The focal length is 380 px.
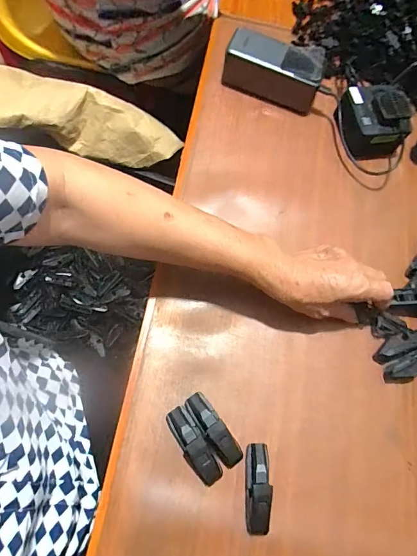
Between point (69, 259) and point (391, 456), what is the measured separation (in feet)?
2.599

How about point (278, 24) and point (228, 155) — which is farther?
point (278, 24)

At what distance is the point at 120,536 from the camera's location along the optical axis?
0.336 meters

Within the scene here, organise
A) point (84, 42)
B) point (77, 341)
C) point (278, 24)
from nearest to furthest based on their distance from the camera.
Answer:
point (278, 24), point (84, 42), point (77, 341)

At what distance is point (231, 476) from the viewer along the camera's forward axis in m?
0.362

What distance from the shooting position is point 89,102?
70.6 cm

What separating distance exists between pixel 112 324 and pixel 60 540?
538mm

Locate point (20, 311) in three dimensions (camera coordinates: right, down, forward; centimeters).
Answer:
(-45.6, 8.2, 91.3)

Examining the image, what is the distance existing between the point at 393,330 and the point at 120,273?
2.124 feet

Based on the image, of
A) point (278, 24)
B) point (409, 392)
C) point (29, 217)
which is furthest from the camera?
point (278, 24)

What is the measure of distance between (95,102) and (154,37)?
163 millimetres

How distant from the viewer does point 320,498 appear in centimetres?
35.6

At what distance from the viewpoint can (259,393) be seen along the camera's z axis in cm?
38.4

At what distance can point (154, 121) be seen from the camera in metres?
0.768

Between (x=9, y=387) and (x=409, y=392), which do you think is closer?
(x=9, y=387)

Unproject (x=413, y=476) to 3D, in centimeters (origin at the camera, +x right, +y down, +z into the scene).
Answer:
(20.7, 20.1, 38.0)

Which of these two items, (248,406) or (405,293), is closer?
(248,406)

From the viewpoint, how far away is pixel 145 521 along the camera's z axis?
1.119 feet

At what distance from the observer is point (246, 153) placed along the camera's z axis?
19.36 inches

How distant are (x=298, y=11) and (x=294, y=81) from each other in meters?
0.202

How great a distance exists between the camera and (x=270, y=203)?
474 millimetres

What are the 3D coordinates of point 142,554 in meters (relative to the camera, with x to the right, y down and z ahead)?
(-0.058, 0.244, 0.333)

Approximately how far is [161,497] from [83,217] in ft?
0.862
